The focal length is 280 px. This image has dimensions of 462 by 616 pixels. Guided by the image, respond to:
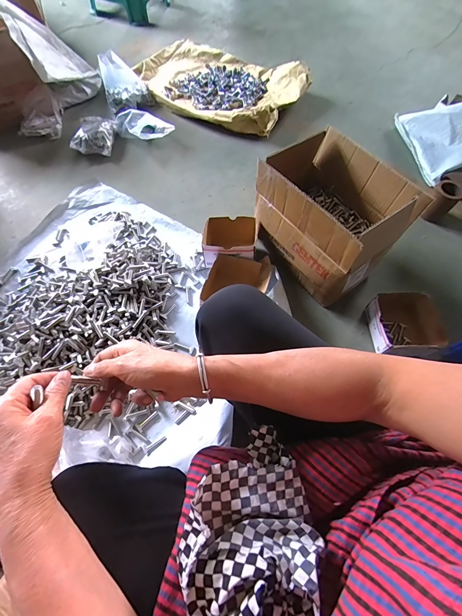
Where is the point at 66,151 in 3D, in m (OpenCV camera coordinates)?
(-0.632, -0.599, 1.084)

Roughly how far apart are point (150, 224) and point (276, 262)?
0.430 meters

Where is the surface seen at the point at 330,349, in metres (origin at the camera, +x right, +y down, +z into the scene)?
(0.110, 0.045, 0.313)

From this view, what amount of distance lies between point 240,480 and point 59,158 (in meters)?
1.254

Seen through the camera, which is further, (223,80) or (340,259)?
(223,80)

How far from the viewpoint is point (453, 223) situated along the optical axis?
3.069 ft

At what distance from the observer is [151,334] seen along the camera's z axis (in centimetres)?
73.1

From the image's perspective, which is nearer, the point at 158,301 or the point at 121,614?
the point at 121,614

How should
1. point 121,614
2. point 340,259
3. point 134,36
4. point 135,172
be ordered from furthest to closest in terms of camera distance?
1. point 134,36
2. point 135,172
3. point 340,259
4. point 121,614

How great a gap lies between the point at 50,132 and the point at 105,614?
142.4 centimetres

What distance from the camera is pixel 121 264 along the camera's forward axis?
786 mm

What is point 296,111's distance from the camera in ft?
3.735

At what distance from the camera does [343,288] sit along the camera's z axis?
2.382ft

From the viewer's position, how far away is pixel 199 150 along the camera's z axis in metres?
1.079

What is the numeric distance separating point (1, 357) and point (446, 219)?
1.373m

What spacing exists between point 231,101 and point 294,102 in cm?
26.6

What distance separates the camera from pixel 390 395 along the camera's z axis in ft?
0.919

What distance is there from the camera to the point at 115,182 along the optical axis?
1.020 m

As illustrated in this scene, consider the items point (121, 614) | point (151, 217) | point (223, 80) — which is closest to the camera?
point (121, 614)

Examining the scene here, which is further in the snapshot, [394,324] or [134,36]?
[134,36]

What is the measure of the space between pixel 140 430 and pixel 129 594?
0.430 m

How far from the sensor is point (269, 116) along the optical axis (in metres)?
1.053

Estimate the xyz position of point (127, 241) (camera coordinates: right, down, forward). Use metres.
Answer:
(-0.326, -0.209, 0.886)
